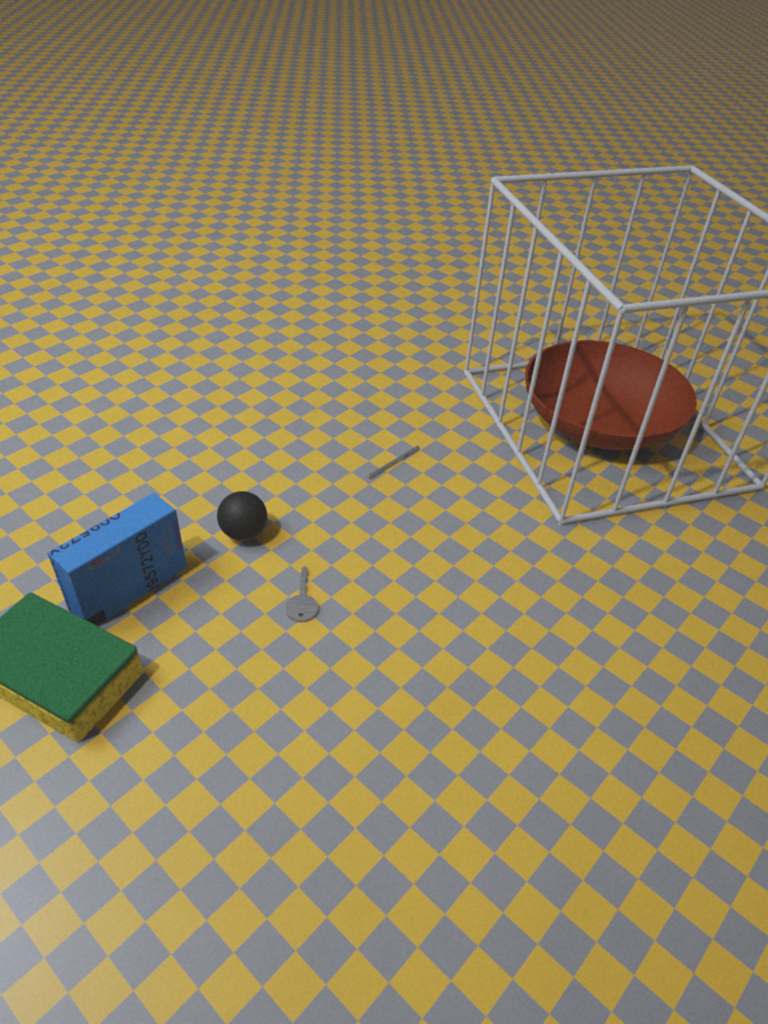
How wide does the ball measure?
Answer:
It measures about 4.1 centimetres.
What is the true length of the box @ (119, 559), not its size in pixels?
Answer:
It's about 9.9 centimetres long.
How far away does the ball sit from the point where this was shot?
Answer:
Somewhere near 63.3 centimetres.
